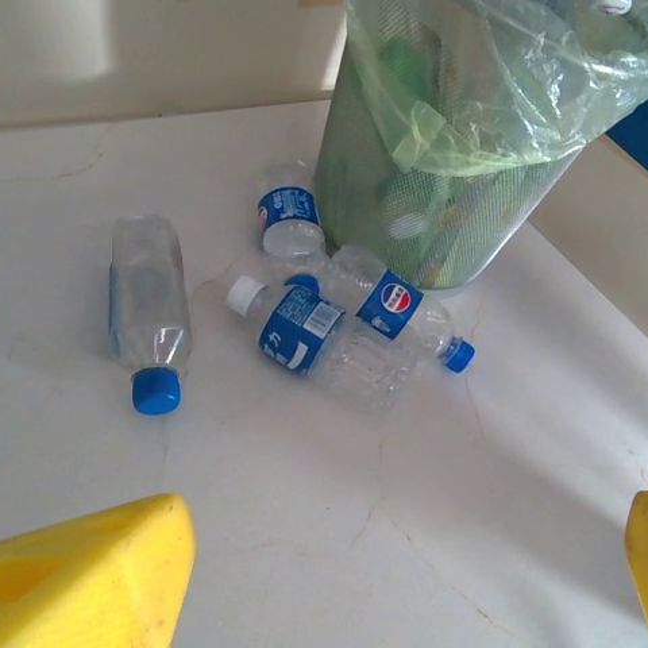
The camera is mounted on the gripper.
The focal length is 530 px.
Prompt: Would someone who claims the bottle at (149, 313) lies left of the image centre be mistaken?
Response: No.

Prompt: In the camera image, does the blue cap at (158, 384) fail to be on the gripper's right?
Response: Yes.

